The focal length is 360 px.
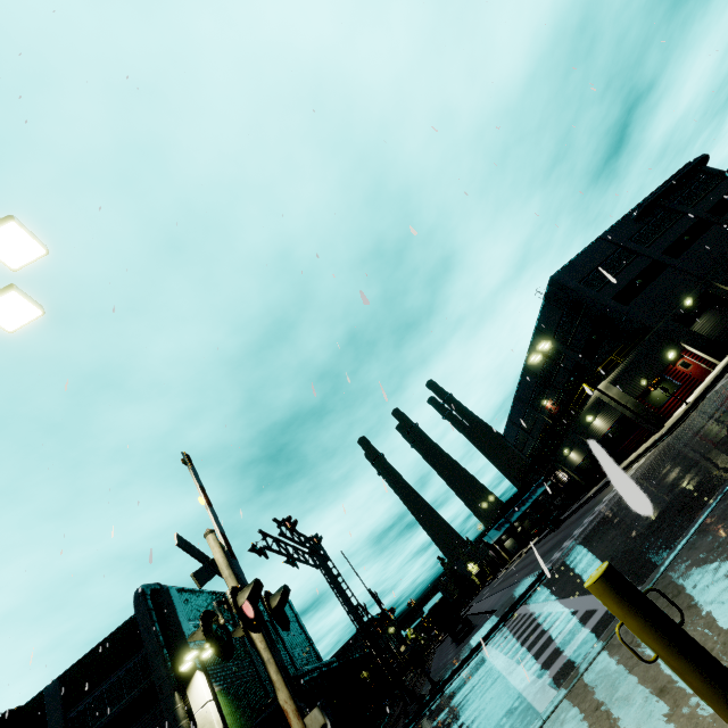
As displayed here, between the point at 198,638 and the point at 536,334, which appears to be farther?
the point at 536,334

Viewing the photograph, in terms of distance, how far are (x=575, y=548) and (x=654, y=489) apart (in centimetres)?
671

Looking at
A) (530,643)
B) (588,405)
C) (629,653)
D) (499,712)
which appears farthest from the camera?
(588,405)

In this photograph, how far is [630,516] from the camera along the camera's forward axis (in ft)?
41.1

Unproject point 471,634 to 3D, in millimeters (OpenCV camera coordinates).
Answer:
(9242, 23228, 31297)

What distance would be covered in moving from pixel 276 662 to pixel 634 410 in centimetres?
3093

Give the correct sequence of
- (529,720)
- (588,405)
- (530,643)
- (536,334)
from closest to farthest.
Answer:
1. (529,720)
2. (530,643)
3. (588,405)
4. (536,334)

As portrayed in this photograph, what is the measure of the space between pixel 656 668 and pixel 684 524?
5144 millimetres

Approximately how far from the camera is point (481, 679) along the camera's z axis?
1202cm

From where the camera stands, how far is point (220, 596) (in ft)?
104

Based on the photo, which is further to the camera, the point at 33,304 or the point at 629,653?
the point at 33,304

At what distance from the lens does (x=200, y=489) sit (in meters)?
7.75

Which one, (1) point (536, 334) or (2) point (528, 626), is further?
(1) point (536, 334)

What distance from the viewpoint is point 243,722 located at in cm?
2339

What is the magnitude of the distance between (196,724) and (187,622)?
5415 millimetres

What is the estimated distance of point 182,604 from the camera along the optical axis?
26172mm

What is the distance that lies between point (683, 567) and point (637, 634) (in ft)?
14.4

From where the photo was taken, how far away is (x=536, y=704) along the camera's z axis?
21.4 feet

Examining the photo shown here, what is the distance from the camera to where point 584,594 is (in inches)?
381

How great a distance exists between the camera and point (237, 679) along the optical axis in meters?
25.8

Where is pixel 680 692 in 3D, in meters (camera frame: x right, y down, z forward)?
(2.73, 2.83, 3.14)

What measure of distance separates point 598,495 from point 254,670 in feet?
102

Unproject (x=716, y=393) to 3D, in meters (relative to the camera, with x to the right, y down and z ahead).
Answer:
(18.72, 1.54, 19.36)
